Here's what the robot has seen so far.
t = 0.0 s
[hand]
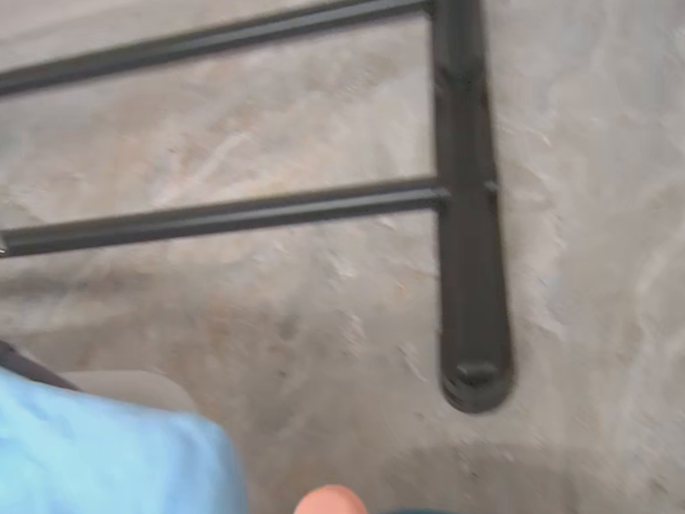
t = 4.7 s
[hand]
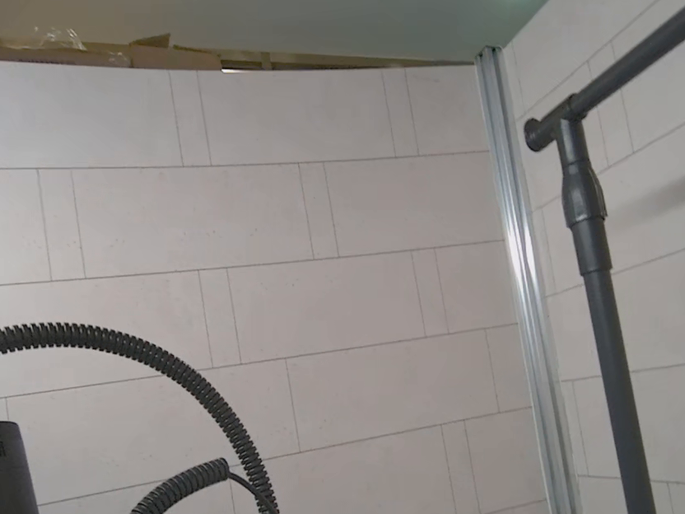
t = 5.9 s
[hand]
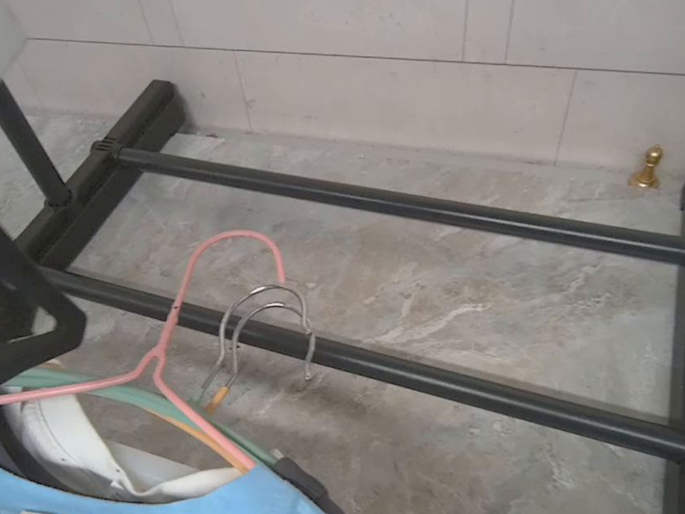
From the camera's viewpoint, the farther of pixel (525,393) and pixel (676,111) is pixel (676,111).
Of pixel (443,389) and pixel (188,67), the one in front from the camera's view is pixel (443,389).
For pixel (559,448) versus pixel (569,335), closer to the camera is pixel (559,448).
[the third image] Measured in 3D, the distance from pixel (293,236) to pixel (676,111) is 34 cm.
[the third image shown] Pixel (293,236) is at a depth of 53 cm.
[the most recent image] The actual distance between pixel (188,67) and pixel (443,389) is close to 43 cm.
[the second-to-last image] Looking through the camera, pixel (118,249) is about 69 cm away.
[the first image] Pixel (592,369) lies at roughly 30 cm from the camera.
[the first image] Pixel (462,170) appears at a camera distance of 33 cm.
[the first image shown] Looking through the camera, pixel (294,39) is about 48 cm away.
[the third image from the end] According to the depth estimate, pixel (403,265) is 35 cm from the camera.
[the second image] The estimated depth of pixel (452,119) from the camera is 89 cm.
